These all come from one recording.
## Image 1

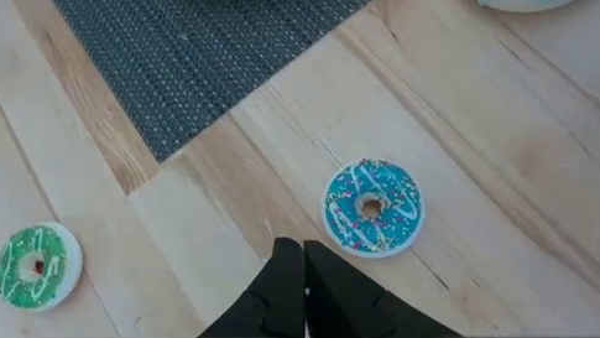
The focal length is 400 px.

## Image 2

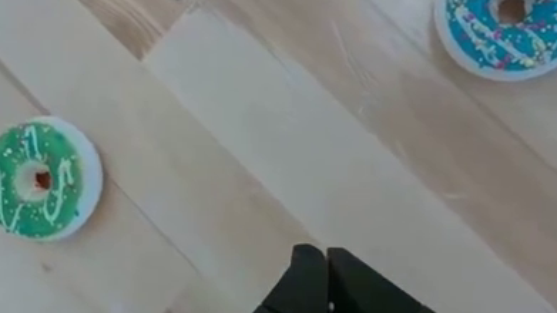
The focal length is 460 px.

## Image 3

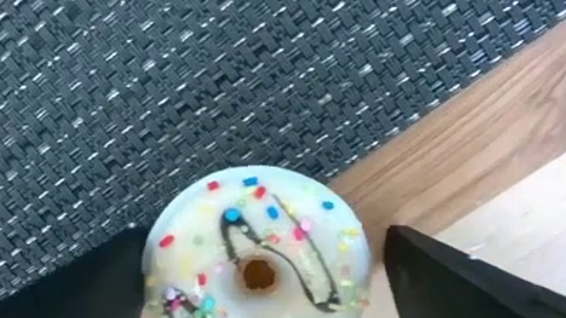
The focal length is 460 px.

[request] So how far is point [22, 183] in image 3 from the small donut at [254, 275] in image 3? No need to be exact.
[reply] About 2 in.
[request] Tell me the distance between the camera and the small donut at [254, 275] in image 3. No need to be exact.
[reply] Roughly 4 in from the viewpoint.
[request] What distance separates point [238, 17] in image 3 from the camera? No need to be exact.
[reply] Maybe 4 in.
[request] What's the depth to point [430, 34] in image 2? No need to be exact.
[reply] Maybe 7 in.
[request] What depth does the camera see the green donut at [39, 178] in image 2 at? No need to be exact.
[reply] 7 in.
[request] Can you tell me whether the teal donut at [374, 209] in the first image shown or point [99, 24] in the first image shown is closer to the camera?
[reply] Going with the teal donut at [374, 209] in the first image shown.
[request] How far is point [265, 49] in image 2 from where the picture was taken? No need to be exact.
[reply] I'd say 7 in.
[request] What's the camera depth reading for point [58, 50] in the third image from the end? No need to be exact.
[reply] The camera is 11 in from point [58, 50] in the third image from the end.
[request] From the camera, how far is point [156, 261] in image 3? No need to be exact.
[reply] Somewhere near 3 in.
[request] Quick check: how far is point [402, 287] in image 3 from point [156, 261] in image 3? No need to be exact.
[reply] 2 in
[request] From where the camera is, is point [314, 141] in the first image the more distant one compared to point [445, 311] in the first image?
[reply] Yes
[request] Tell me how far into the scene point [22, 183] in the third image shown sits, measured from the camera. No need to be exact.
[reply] I'd say 4 in.
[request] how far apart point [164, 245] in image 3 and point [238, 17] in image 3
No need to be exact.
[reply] Approximately 2 in.
